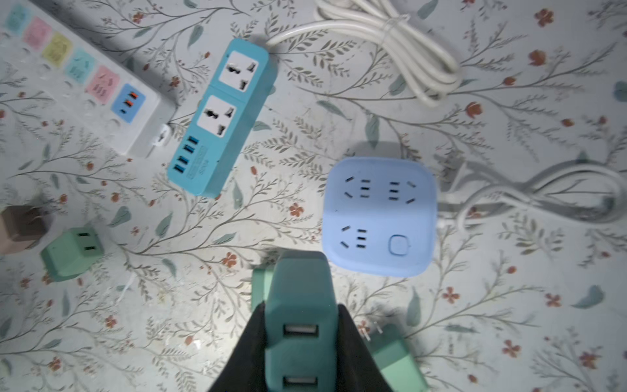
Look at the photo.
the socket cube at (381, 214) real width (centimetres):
10
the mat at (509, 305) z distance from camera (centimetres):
20
